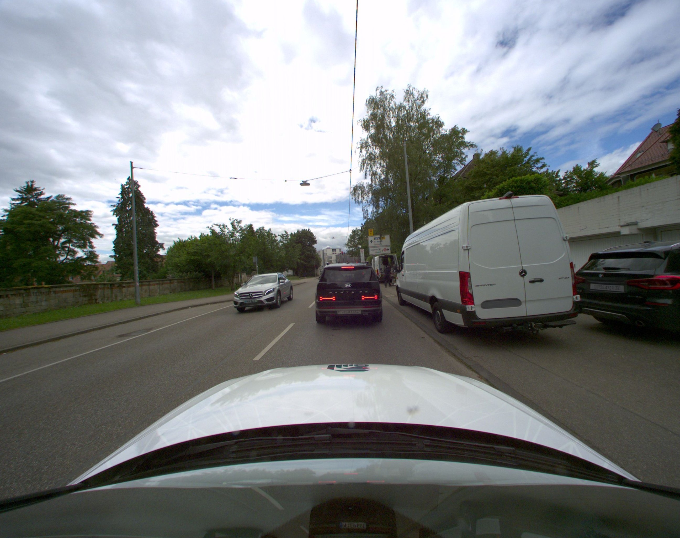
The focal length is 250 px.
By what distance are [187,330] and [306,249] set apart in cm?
5703

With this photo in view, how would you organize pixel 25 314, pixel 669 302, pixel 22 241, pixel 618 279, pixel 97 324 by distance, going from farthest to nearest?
pixel 22 241 → pixel 25 314 → pixel 97 324 → pixel 618 279 → pixel 669 302

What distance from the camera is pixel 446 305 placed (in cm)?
515

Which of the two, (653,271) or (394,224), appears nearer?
(653,271)

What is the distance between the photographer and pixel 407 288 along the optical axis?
8601mm

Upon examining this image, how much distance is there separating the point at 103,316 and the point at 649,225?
2044 centimetres

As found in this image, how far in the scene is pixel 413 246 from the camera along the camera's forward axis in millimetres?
7645

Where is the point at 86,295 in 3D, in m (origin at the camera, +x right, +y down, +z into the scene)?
(-15.23, 1.62, 15.02)

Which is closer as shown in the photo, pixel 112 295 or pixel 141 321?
pixel 141 321

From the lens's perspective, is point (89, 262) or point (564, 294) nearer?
point (564, 294)

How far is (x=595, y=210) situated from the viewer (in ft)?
30.8

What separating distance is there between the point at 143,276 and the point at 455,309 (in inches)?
1360

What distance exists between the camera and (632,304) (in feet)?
13.7

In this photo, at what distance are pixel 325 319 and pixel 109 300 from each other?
1744cm

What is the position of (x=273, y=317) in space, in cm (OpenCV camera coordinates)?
(-235, 162, 838)

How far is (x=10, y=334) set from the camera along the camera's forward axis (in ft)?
26.6

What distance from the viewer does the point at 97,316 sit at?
1137 centimetres

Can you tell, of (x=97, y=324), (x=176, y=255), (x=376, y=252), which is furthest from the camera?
(x=176, y=255)

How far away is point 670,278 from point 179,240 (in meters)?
36.3

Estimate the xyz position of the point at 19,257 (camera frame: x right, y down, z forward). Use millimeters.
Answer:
(-45107, -1432, 35288)

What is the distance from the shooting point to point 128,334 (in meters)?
7.83

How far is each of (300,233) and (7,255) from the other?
1750 inches

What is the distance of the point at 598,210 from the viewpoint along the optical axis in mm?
9278
